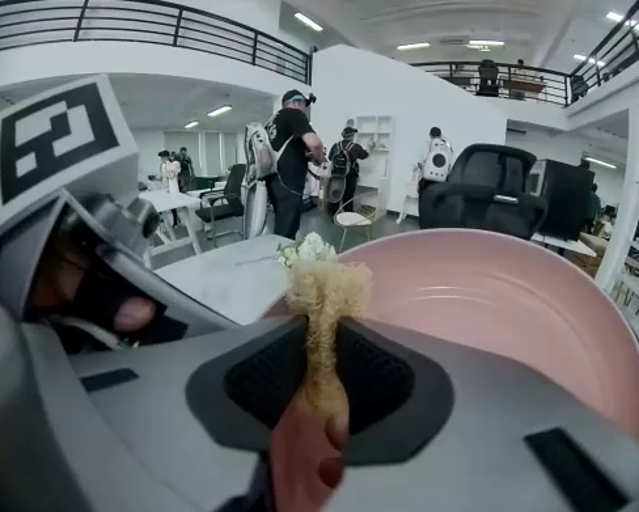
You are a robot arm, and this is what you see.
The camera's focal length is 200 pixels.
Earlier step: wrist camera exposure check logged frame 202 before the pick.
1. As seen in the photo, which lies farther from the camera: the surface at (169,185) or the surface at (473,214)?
the surface at (169,185)
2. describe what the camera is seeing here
A gripper holds a tan, bristly brush-like item near a big round pink dish, with people wearing backpacks standing in a white two-level workspace behind.
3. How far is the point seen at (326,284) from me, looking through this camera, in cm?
~11.1cm
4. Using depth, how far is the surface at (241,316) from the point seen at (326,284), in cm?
~40.2cm
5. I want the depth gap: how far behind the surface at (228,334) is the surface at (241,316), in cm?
~36.6cm
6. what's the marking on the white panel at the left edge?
It's a black and white square-block pattern, like a fiducial tag.
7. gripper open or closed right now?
It's closed around a tan, bristly item.
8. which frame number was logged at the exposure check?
frame 202
